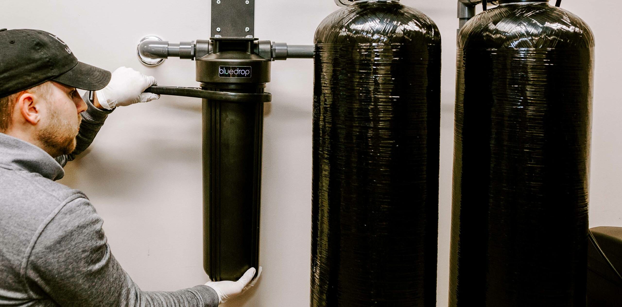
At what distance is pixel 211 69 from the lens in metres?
0.93

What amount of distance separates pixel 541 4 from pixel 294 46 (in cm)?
49

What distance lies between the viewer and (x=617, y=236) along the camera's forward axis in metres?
0.99

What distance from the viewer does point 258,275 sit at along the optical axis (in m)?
1.09

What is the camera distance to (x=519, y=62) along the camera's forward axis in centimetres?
69

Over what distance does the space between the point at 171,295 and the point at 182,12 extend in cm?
66

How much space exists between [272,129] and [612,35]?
0.96 metres

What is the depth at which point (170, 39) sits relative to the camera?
43.5 inches

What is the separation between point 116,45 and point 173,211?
0.43m

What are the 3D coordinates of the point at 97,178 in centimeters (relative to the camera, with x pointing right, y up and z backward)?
(-54, -6, -114)

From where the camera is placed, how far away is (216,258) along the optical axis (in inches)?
40.1

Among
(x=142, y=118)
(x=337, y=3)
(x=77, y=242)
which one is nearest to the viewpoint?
(x=77, y=242)

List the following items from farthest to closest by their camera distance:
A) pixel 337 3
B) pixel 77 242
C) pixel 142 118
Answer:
pixel 142 118
pixel 337 3
pixel 77 242

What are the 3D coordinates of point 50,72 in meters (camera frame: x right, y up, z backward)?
(-0.47, 0.15, -0.81)

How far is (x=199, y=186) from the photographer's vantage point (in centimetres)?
117

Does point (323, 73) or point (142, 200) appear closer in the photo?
point (323, 73)

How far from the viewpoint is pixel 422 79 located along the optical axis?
693 mm

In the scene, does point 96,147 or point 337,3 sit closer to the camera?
point 337,3

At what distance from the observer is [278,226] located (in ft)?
3.98

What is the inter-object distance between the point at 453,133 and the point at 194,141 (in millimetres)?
654

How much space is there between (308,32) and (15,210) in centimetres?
74

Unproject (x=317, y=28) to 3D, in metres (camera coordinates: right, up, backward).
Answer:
(0.01, 0.21, -0.77)

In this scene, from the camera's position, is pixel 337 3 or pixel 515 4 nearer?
pixel 515 4
